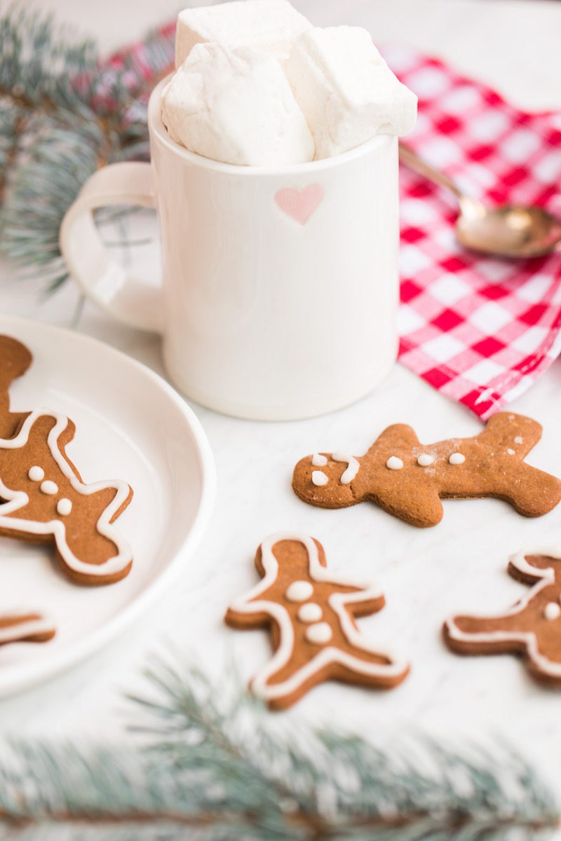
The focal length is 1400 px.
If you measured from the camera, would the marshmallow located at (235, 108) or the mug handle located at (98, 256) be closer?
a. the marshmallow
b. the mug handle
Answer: a
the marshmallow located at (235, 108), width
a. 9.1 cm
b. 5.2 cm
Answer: b
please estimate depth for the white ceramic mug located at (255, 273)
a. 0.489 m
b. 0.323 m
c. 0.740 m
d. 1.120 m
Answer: a
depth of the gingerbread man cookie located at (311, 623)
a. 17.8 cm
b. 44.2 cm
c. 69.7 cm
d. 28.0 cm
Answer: b
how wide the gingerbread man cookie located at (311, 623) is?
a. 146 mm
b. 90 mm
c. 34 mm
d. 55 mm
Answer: d
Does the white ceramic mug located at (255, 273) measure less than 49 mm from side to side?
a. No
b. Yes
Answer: a
